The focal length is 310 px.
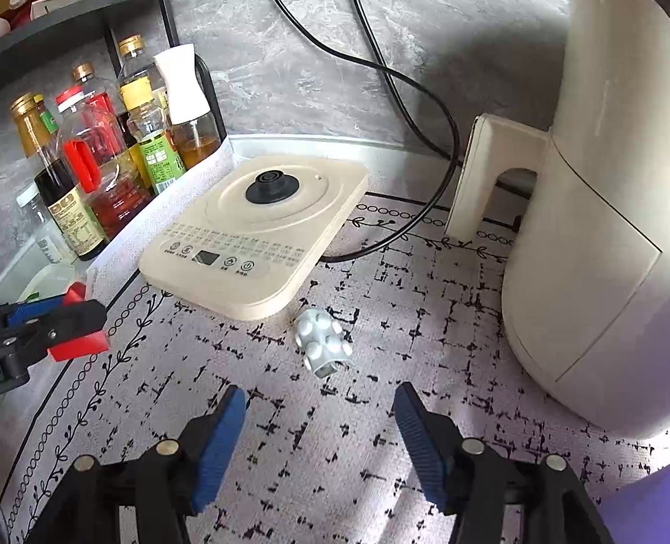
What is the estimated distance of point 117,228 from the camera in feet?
0.95

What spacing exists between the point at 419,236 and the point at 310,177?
132 millimetres

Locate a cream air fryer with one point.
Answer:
(605, 246)

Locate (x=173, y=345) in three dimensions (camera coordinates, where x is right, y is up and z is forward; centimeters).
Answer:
(-12.9, -5.6, 21.5)

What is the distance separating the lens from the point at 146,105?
26.3cm

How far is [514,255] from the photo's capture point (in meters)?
0.20

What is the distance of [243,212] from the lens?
0.935ft

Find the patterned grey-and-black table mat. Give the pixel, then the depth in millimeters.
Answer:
(368, 465), 148 millimeters

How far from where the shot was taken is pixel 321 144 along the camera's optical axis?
0.35m

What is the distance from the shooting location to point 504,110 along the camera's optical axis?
23.9 centimetres

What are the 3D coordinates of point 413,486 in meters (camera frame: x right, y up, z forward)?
(0.047, -0.119, 0.137)

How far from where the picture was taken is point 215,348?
212 millimetres

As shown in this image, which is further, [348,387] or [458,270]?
[458,270]

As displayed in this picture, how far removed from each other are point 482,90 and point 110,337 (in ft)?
1.40

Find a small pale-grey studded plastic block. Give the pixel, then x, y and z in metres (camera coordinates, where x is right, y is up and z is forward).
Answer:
(323, 341), at (-0.007, -0.043, 0.185)

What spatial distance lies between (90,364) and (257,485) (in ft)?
0.64

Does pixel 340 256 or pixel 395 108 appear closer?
pixel 340 256

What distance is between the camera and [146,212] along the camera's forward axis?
11.92 inches

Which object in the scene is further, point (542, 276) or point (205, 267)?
point (205, 267)

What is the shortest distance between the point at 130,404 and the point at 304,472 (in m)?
0.14
